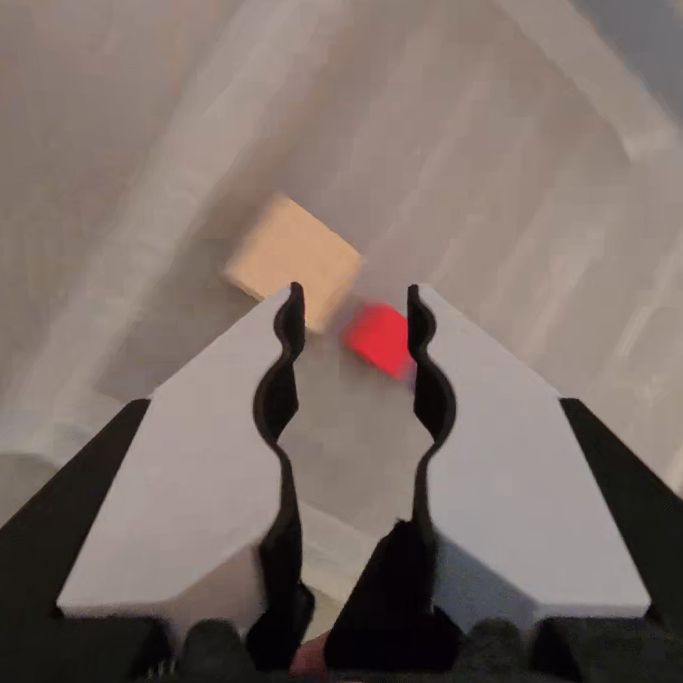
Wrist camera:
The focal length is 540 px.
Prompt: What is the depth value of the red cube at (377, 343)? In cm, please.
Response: I'd estimate 24.6 cm.

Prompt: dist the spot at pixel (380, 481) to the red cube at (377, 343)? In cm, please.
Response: About 8.3 cm, straight-line.

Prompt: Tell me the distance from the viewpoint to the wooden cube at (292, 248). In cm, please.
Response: Estimated at 21.7 cm.

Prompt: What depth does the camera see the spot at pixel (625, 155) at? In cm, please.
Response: Its depth is about 30.9 cm.

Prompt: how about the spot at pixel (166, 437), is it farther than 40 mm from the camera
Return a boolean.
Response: true

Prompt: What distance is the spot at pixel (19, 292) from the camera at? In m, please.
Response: Maybe 0.228 m.

